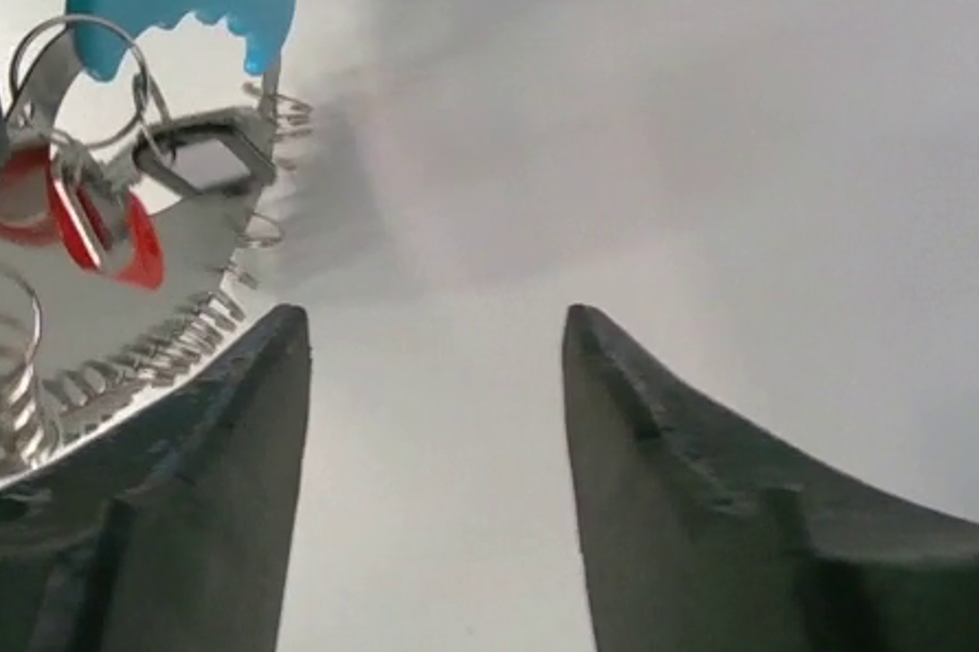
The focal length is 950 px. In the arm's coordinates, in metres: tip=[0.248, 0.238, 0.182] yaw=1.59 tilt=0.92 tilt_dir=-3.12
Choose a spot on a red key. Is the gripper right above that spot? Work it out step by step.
Red key: at (88, 225)
Where the gripper would land: (440, 277)
Error right in the picture ≈ -0.060 m
Error up in the picture ≈ 0.016 m
Picture right, in the arm's axes = (cos(yaw), sin(yaw)) = (cos(1.59), sin(1.59)) = (-0.019, 1.000)
Picture up, in the arm's axes = (-sin(yaw), cos(yaw)) = (-1.000, -0.019)
Move = error right · picture right + error up · picture up = -0.060 · (-0.019, 1.000) + 0.016 · (-1.000, -0.019) = (-0.015, -0.060) m
Target = tip + move = (0.248, 0.238) + (-0.015, -0.060) = (0.233, 0.178) m
Length of the move = √((-0.015)² + (-0.060)²) = 0.062 m
Lined up (within 0.02 m)? 0.062 ≥ 0.02, so no
